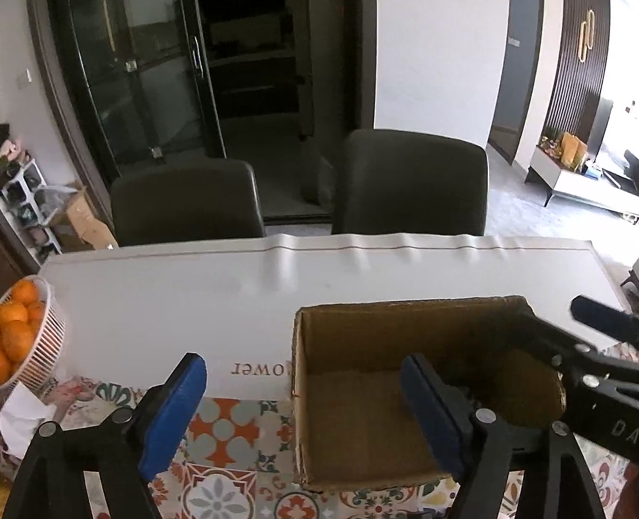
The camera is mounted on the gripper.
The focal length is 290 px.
Please tell me whether the surface at (439,155) or the surface at (111,357) is farther from the camera.
the surface at (439,155)
Tell me the distance from the viewpoint to the surface at (366,341).
11.2 inches
Check which of the surface at (110,313) and the surface at (284,206) is farther from the camera.
the surface at (284,206)
What's nearer the camera in this picture, the surface at (220,359) or the surface at (370,326)?
the surface at (370,326)
